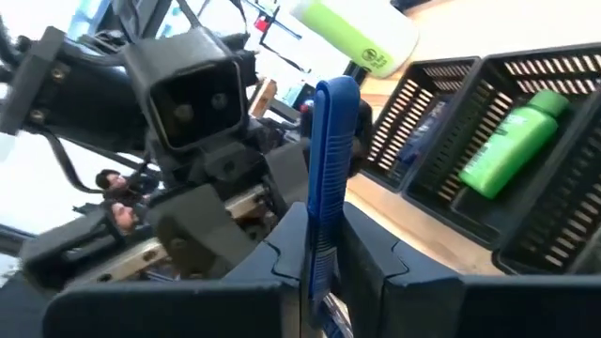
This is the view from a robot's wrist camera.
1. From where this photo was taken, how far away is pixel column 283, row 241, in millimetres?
74 mm
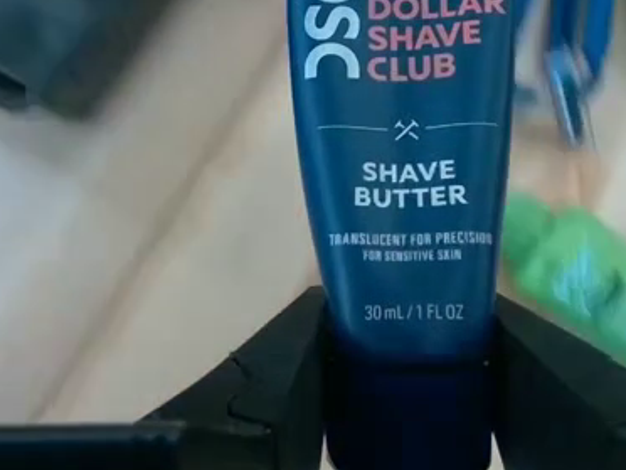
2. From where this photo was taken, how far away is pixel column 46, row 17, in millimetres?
207 mm
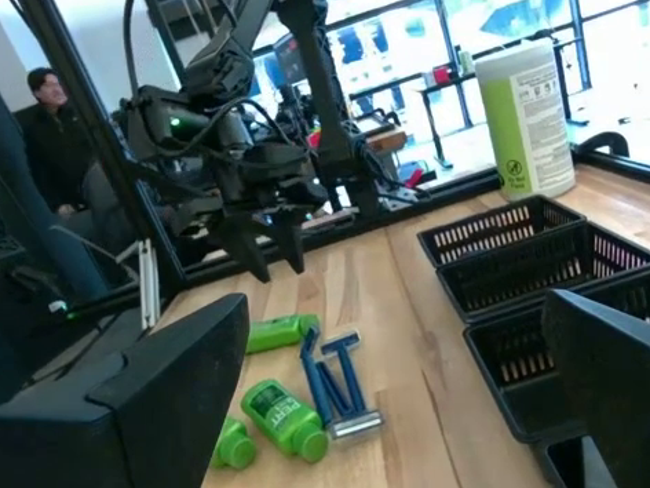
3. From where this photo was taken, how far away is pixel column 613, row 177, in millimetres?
619 mm
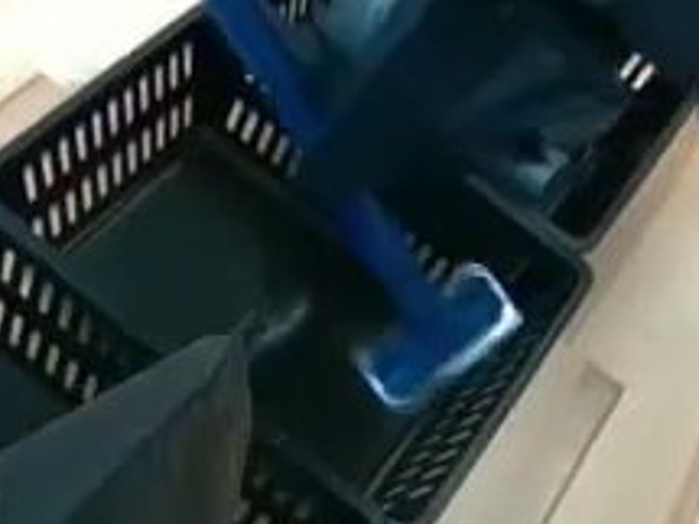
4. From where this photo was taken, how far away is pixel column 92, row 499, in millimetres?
74 mm
